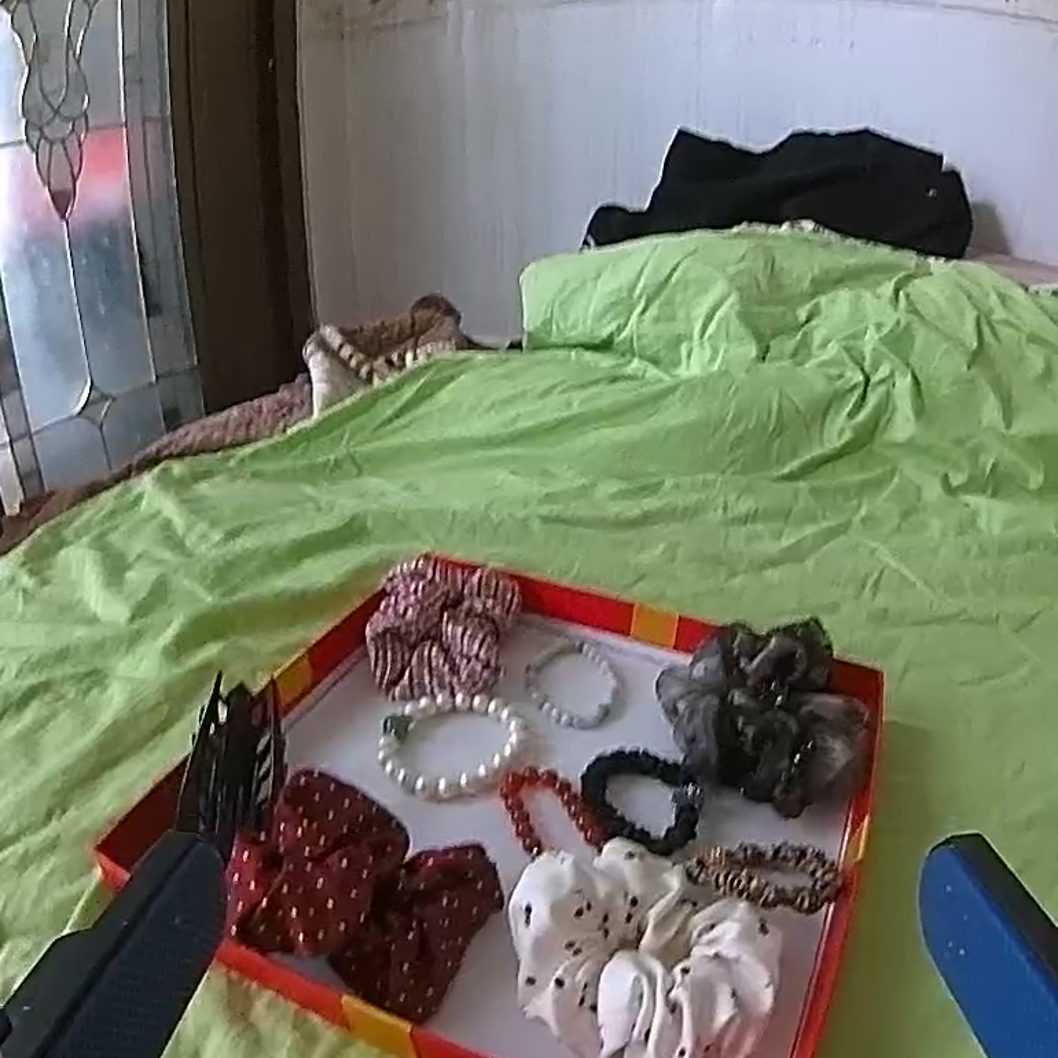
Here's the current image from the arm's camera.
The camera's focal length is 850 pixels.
A person facing the same way as the camera: which side of the red checked scrunchie near (437,616) is the white dotted scrunchie near (646,958) on for them, left or right?
right
To touch the white dotted scrunchie near (646,958), would the camera have to travel farther than the red checked scrunchie near (437,616) is from it?
no
To shift a zoomed-in viewing window from the dark red dotted scrunchie near (363,895) over to the white dotted scrunchie near (646,958), would the window move right or left?
right
Suppose the red checked scrunchie near (437,616) is to be moved into the grey-brown gauzy scrunchie near (760,712)'s column of the photo. Is the needed shift toward the left?
no
From the camera's view, which side of the grey-brown gauzy scrunchie near (760,712) faces away from the dark red dotted scrunchie near (363,895), left or right, so a sideways reach there won't hit the dark red dotted scrunchie near (363,895)?
right
